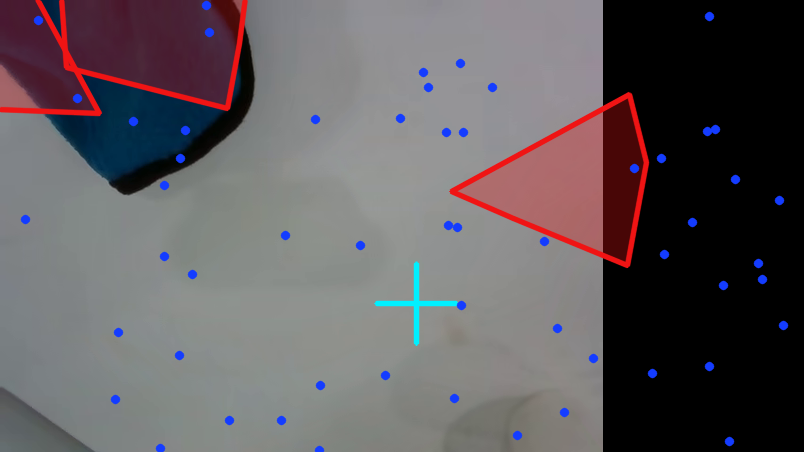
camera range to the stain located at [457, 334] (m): 0.315
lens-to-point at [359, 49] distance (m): 0.234
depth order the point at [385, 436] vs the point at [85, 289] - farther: point at [385, 436]
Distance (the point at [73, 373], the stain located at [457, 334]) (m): 0.223
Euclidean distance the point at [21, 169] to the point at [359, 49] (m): 0.164
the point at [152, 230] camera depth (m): 0.284
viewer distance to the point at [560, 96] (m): 0.242
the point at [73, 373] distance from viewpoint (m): 0.340
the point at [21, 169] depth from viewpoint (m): 0.267
